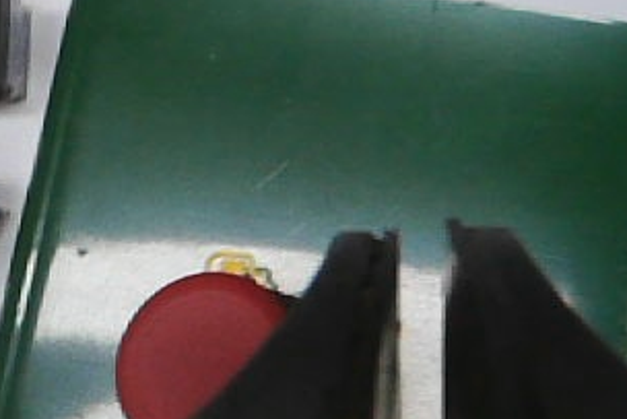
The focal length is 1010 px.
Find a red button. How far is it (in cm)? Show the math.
Position in the image: (192, 337)
Edge pixels: (122, 408), (249, 281)
Size in pixels = √((249 - 122)² + (408 - 281)²) = 180 px
Real size ≈ 3.7 cm
Distance from the camera = focal length · real size / size in pixels = 1010 · 3.7 / 180 = 20.8 cm
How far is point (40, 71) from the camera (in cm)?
36.1
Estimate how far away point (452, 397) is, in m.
0.12
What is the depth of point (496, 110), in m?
0.30
